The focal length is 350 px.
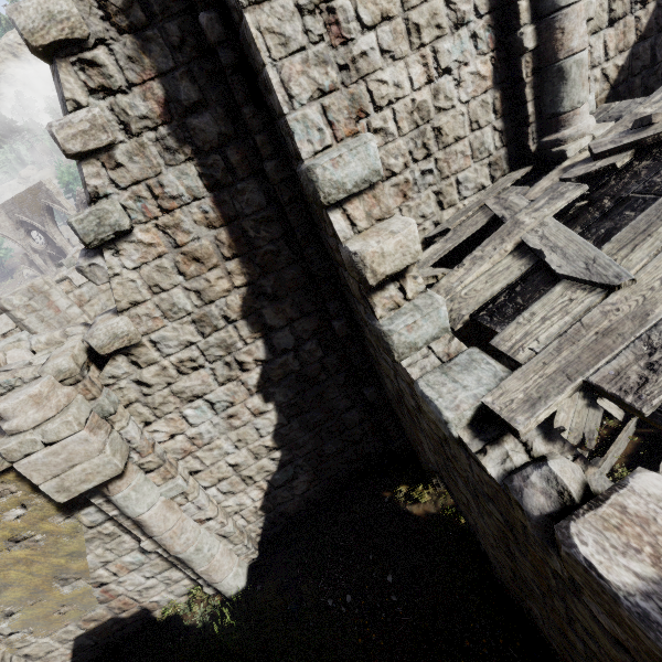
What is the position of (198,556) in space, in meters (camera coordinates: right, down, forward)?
(-2.50, 4.25, 6.81)

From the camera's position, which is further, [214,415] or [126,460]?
[214,415]

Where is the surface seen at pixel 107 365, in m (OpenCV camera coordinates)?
(-3.42, 0.53, 5.48)

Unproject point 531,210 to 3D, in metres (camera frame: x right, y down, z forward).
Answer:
(2.83, -1.70, 4.89)

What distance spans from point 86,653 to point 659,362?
11.5 meters

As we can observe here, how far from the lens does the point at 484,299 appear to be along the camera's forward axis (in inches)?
168

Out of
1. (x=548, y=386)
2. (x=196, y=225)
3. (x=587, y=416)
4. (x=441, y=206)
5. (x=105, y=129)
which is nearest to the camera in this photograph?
(x=548, y=386)

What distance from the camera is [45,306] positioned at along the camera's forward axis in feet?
31.0

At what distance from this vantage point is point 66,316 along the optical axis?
9858 mm

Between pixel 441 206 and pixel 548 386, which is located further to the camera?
pixel 441 206

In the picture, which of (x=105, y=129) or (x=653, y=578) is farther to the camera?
(x=105, y=129)

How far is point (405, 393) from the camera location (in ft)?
16.0

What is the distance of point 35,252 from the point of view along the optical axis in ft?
118

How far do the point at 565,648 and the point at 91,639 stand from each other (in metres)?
9.09

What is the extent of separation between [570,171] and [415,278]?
9.87ft

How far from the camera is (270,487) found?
7486 millimetres

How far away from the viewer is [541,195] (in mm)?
5013

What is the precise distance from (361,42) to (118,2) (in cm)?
296

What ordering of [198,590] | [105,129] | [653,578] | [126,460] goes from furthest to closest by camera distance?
1. [198,590]
2. [126,460]
3. [105,129]
4. [653,578]

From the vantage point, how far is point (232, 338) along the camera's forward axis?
5918 mm

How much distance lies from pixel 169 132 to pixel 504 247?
4.66 m

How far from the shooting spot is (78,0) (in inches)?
151

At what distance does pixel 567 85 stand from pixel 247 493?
913 centimetres
